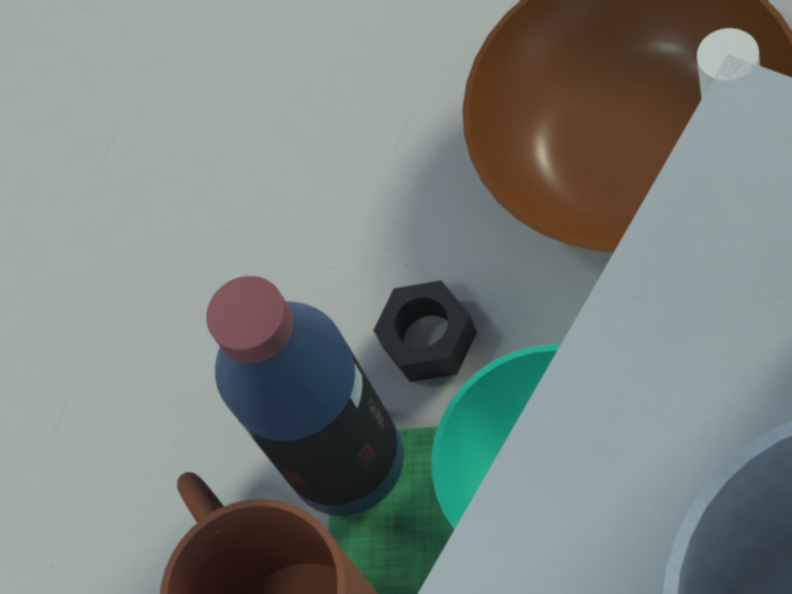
<question>Compare the bottle near (303, 398) with the nut near (415, 308): which one is closer to the camera?</question>
<answer>the bottle</answer>
<question>Range to the mug near (256, 549)? [centimetres]</question>
<answer>around 76.1 centimetres</answer>
<question>hey which is further back, the point at (777, 253) or the bowl near (595, 104)</question>
<answer>the bowl near (595, 104)</answer>
<question>I'd like to know the distance between the mug near (256, 549) and the point at (489, 181). [centimetres]</question>
<answer>around 19.4 centimetres</answer>
<question>Any idea how far the point at (496, 586) is from the point at (341, 275)? [centimetres]</question>
<answer>around 39.6 centimetres</answer>
<question>How far off is the point at (610, 16) from whoever took this picture? [centimetres]</question>
<answer>around 85.7 centimetres</answer>
<question>what is distance of the point at (523, 36) to the camera
[centimetres]</question>
<answer>around 85.0 centimetres</answer>
